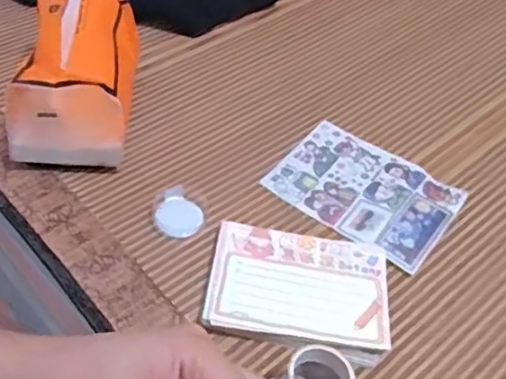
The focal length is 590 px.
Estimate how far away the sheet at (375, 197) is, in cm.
47.6
